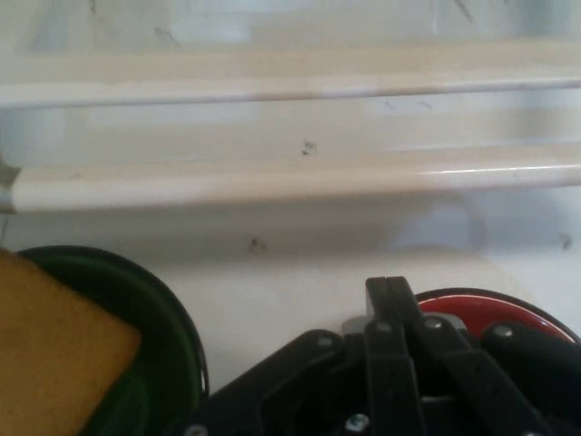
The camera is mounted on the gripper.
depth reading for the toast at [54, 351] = 11.0 in.
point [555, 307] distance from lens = 13.8 in.
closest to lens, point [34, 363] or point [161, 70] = Point [161, 70].
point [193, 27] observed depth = 15.9 in.
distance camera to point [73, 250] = 11.3 in.
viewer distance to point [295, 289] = 13.6 in.
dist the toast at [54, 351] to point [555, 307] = 11.6 in.
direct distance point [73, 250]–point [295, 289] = 5.2 in.
